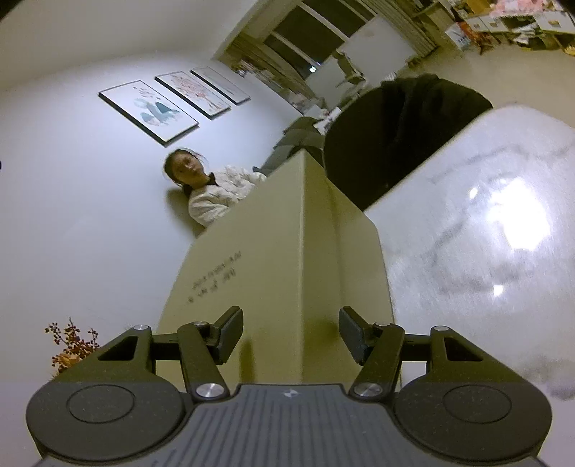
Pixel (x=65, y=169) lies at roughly 35.3 in from the camera.
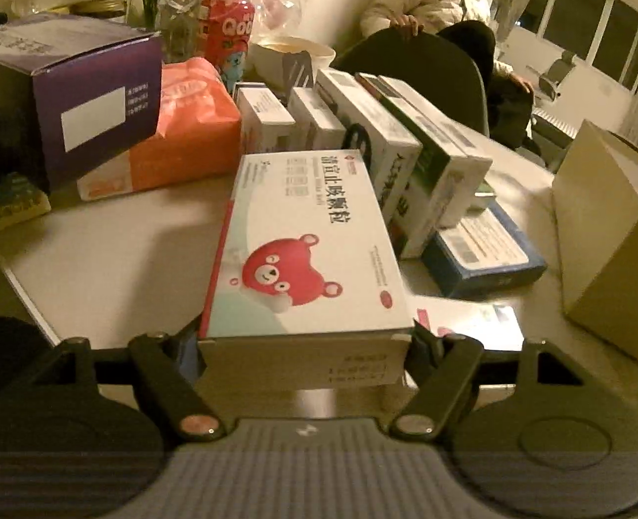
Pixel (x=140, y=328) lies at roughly 6.9 in from the camera.
